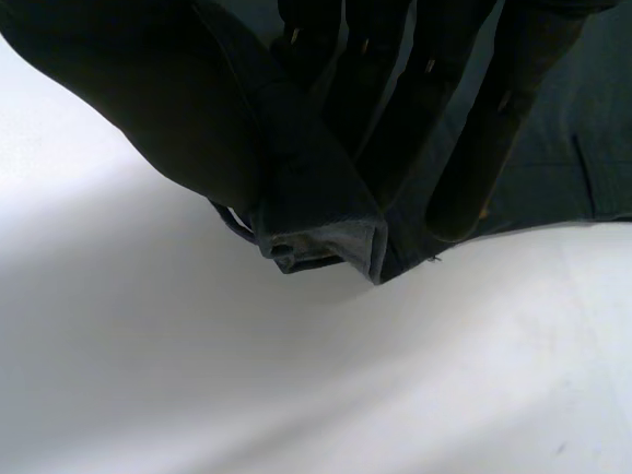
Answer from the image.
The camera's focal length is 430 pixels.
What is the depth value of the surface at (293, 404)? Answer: Roughly 19.9 cm.
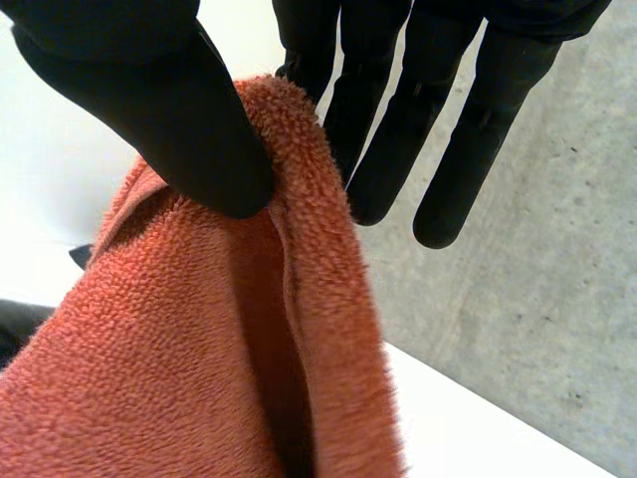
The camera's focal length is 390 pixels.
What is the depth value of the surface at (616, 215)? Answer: Roughly 56.5 cm.
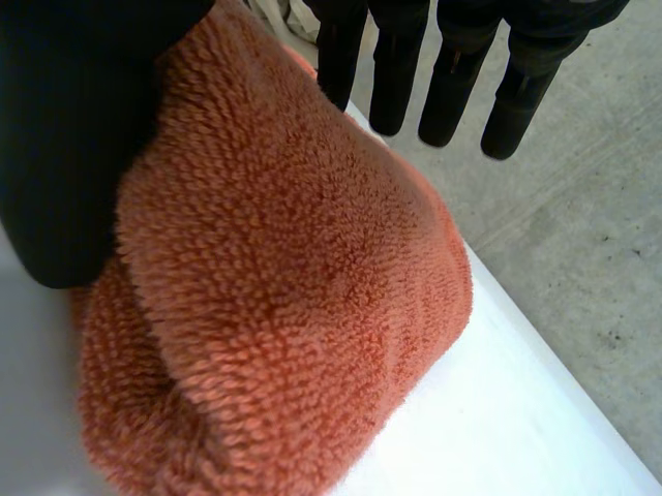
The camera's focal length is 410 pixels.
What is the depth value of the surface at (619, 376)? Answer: Roughly 54.0 cm.
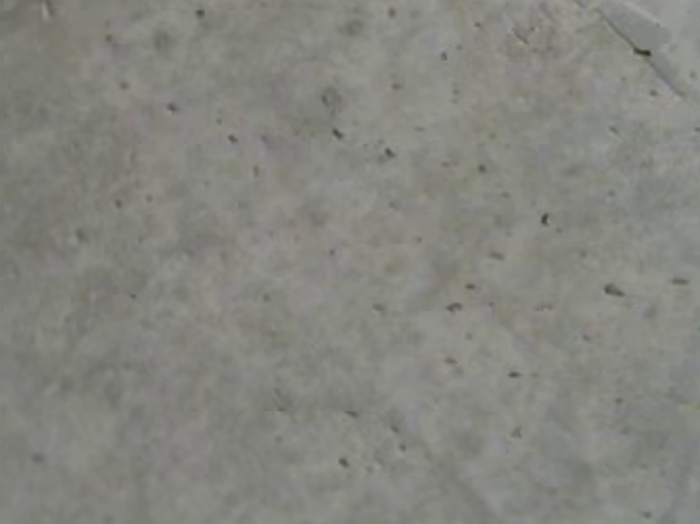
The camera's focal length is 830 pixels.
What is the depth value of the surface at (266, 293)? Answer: Roughly 47.6 cm.
